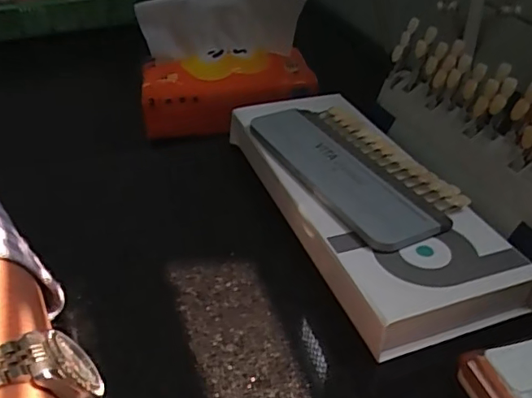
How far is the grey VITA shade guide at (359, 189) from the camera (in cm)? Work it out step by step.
Endpoints: (259, 116), (440, 235)
True size: about 13.0 cm
Size in pixels = sqrt((440 - 259)^2 + (235 - 116)^2) = 217 px
Focal length: about 530 px
Depth = focal length * true size / size in pixels = 530 * 13.0 / 217 = 31.8 cm
